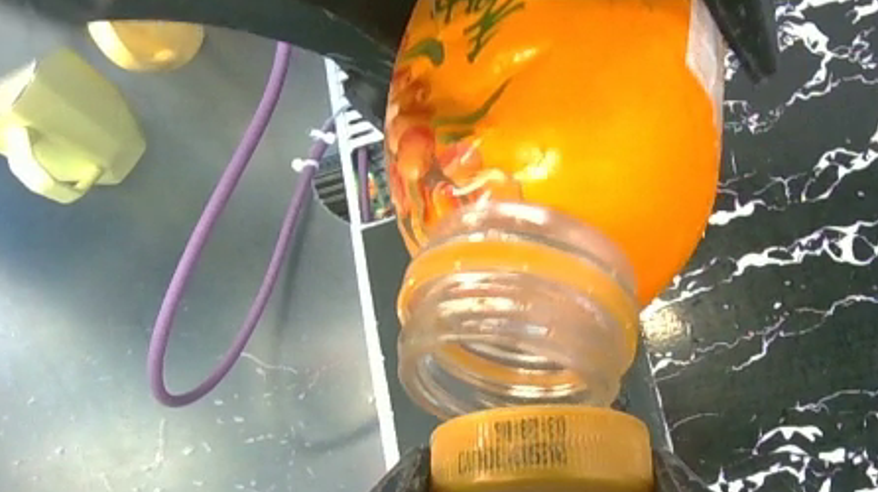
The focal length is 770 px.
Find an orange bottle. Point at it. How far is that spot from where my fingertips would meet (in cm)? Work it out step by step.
Where the fingertips would meet: pixel (545, 461), depth ≈ 14.9 cm
Orange bottle: pixel (554, 117), depth ≈ 12.3 cm
Ahead = object depth − fingertip depth = 12.3 − 14.9 = -2.6 cm
Right of the fingertips ≈ 0.2 cm
Down from the fingertips ≈ -5.8 cm
Total distance = √(ahead² + right² + down²) = √((-2.6)² + 0.2² + (-5.8)²) = 6.4 cm
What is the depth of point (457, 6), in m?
0.140
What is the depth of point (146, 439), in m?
0.512
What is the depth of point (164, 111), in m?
0.564
